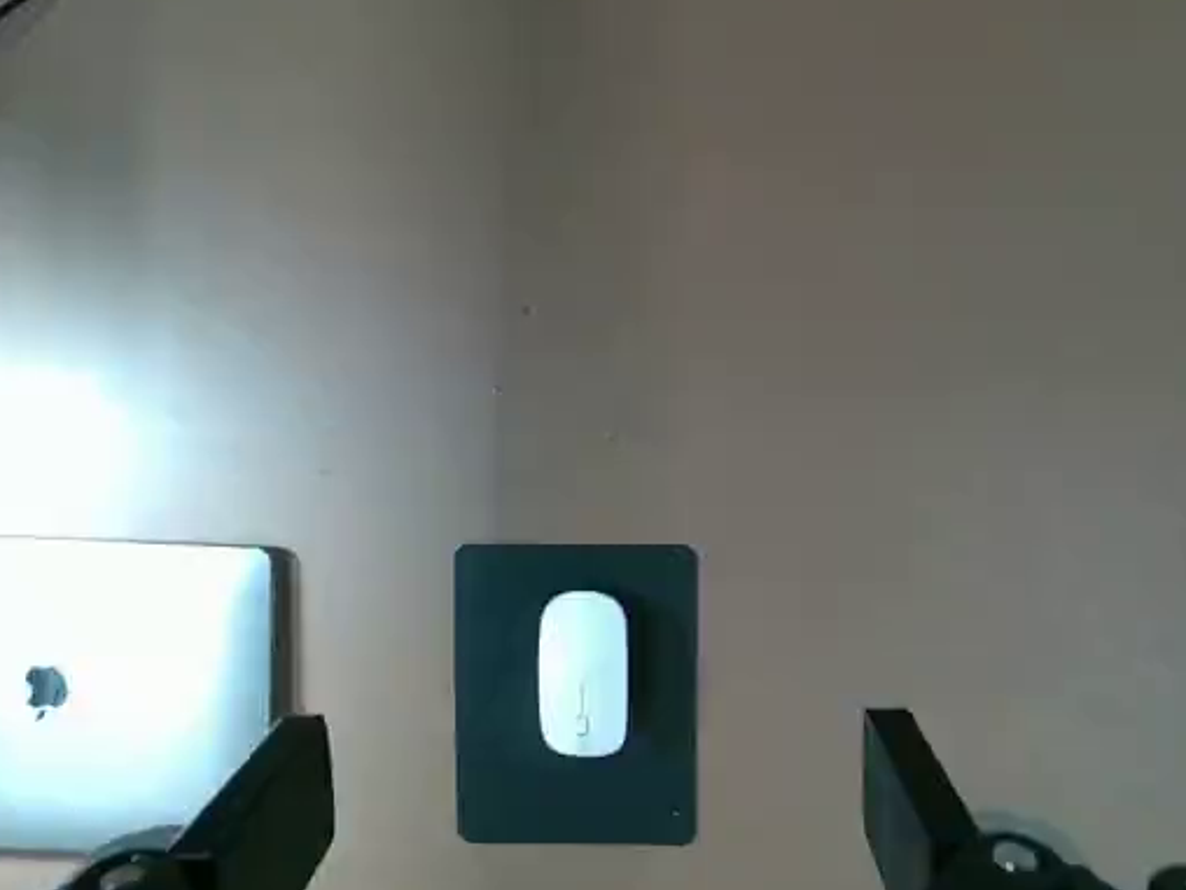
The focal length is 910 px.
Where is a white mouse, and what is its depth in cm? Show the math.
Position in the image: (582, 641)
Edges: (584, 592), (584, 755)
Size in the image = 755 - 592 = 163 px
True size ≈ 10.7 cm
Distance = focal length · true size / size in the image = 910 · 10.7 / 163 = 59.7 cm
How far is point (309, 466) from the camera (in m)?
0.610
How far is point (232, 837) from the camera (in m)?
0.107
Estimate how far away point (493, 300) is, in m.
0.601
